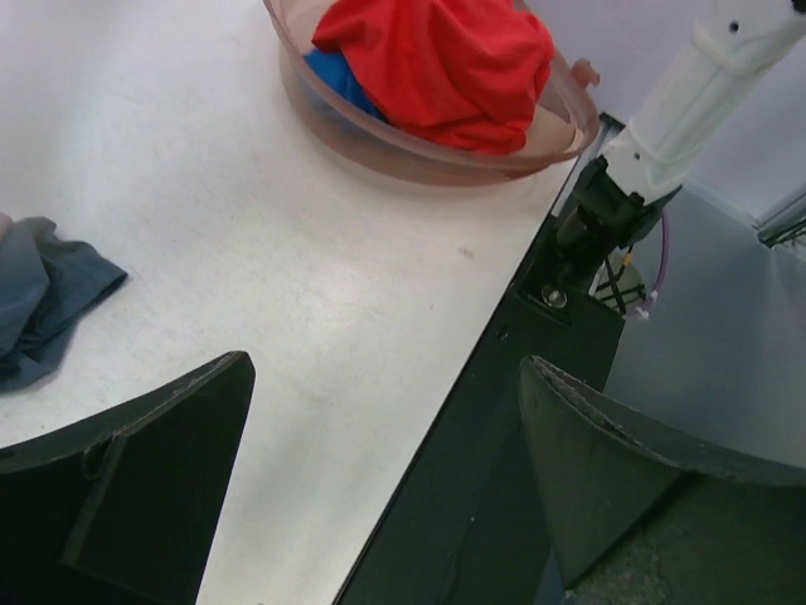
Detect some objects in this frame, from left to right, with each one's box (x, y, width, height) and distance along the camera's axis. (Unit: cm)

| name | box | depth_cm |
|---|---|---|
| blue cloth | [0, 218, 127, 174] | 36.9 |
| clear plastic basket | [264, 0, 335, 176] | 59.7 |
| blue cloth | [305, 49, 82, 72] | 54.6 |
| red cloth | [312, 0, 242, 154] | 50.5 |

